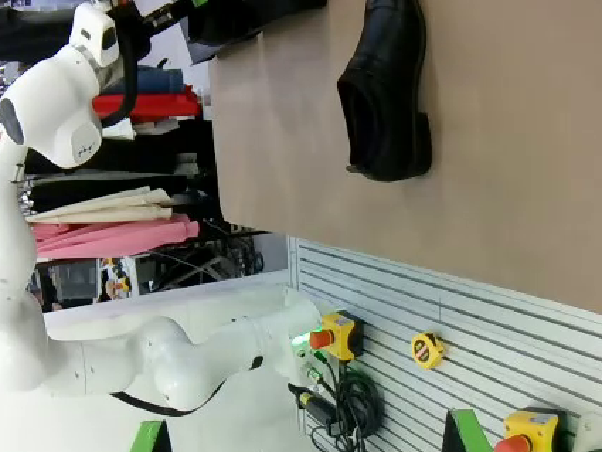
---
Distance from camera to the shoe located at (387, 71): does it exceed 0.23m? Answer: Yes.
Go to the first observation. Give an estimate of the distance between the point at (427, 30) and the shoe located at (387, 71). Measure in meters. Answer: 0.09m.
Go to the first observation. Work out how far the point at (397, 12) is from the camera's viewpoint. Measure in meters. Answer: 0.56m.
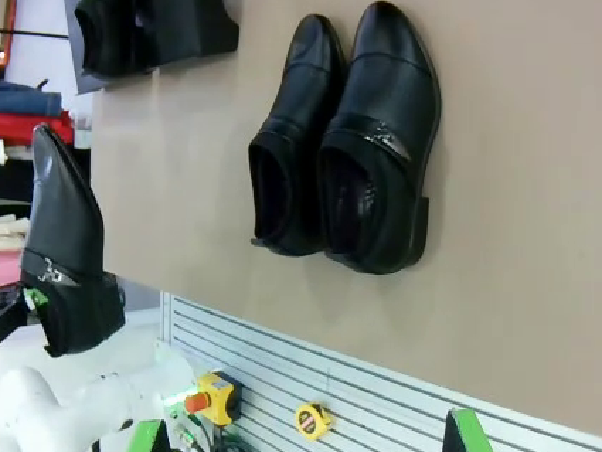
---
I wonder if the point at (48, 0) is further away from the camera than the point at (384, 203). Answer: Yes.
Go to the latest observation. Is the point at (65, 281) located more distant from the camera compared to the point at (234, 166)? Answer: No.
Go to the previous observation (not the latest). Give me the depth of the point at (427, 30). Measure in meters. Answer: 0.58m.
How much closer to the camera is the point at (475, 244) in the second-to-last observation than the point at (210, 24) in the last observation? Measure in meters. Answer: 0.10m.
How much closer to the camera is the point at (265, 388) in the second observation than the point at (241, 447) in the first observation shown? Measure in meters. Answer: 1.03m.
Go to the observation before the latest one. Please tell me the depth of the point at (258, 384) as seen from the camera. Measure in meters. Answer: 1.95m.
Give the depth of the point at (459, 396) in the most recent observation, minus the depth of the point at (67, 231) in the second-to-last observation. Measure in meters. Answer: -1.27m.
